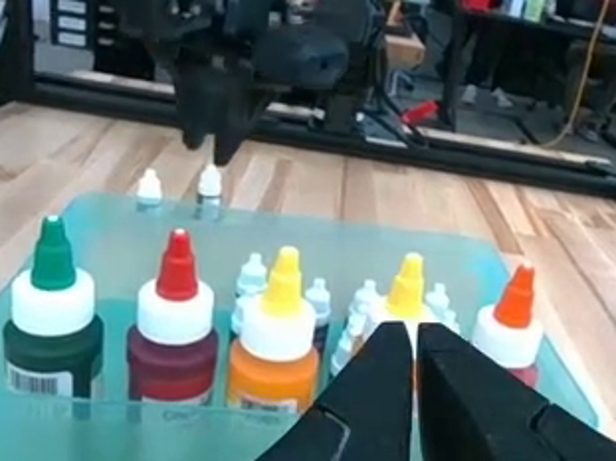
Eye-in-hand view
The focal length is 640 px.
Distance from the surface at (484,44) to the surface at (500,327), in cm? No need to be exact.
roughly 363 cm
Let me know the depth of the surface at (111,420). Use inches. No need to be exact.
roughly 9 in
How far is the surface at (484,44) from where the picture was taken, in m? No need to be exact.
roughly 3.58 m
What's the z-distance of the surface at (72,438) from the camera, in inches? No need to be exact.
roughly 9 in
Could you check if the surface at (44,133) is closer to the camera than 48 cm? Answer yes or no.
no
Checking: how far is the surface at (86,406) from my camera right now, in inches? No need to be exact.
roughly 8 in
